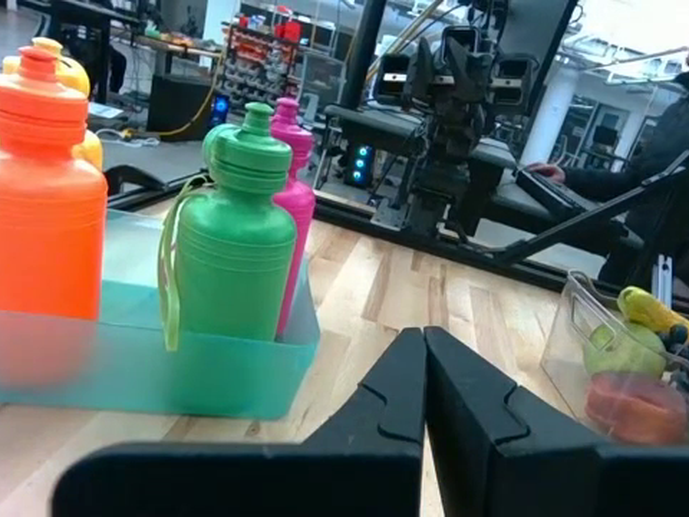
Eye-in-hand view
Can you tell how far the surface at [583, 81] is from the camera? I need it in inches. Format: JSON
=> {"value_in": 162}
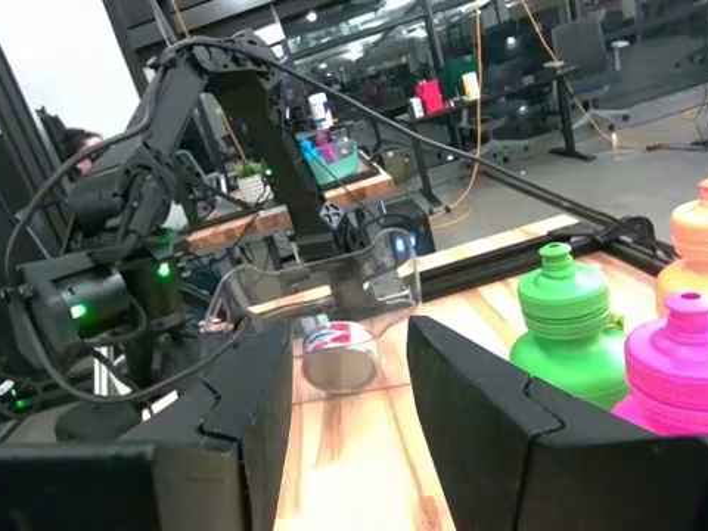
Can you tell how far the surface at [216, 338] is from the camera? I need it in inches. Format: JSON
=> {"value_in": 16}
